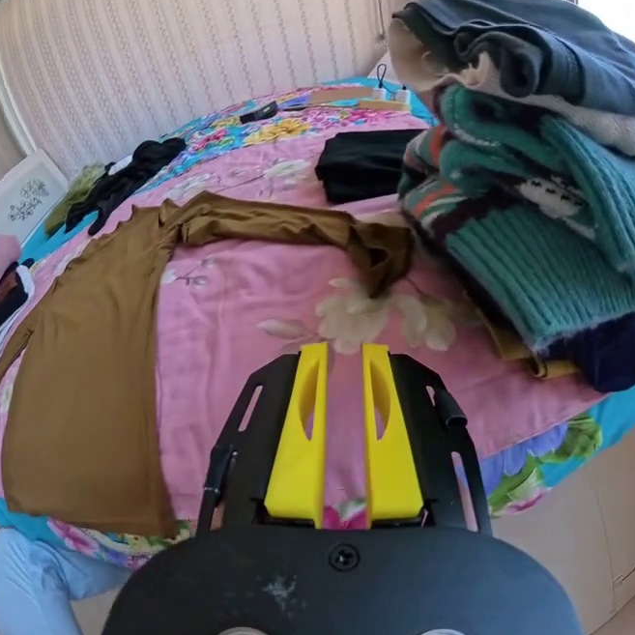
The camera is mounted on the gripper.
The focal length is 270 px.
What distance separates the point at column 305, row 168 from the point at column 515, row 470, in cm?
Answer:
~56.2 cm
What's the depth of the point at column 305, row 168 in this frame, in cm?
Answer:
~49.5 cm
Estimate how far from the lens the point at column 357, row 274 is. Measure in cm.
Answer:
~29.8 cm
